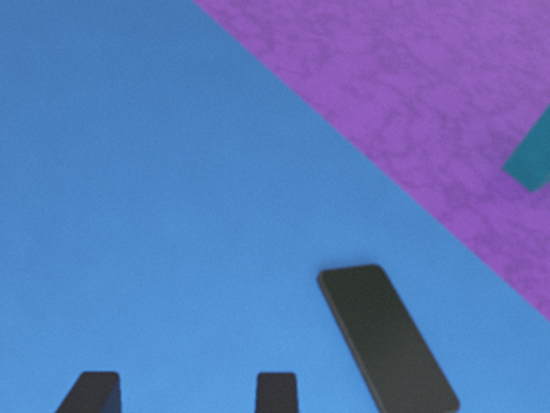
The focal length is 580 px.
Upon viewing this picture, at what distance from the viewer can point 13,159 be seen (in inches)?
19.04

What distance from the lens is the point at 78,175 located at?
492mm

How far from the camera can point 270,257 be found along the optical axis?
0.491 m

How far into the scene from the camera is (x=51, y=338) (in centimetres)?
38.3

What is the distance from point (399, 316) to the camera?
18.71 inches

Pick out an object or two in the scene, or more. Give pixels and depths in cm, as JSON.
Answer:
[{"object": "phone", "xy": [387, 347], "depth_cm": 45.0}]

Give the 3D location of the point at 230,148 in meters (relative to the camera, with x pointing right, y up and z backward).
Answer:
(-0.045, 0.059, -0.577)

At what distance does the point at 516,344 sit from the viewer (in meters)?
0.503

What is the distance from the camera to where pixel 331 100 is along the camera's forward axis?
78.16 inches

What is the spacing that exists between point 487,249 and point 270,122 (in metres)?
1.227

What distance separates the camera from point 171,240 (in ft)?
1.549

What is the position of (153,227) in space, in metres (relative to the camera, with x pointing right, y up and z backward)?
(-0.101, -0.017, -0.476)
